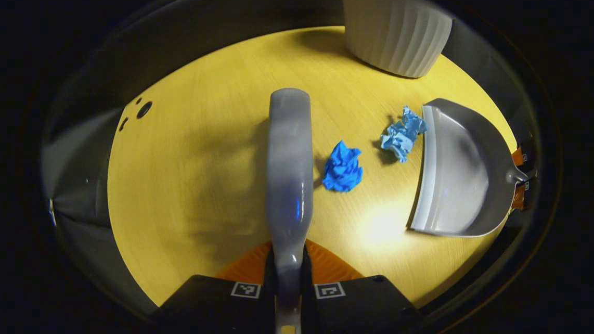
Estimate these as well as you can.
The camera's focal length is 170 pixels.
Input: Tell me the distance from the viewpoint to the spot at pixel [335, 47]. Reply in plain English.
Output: Roughly 218mm.
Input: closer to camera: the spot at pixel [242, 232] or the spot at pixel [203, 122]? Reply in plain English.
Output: Looks like the spot at pixel [242, 232].
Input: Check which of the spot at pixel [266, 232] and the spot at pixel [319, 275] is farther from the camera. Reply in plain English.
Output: That would be the spot at pixel [266, 232].
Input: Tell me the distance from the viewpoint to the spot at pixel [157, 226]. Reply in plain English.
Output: The spot at pixel [157, 226] sits about 147mm away.
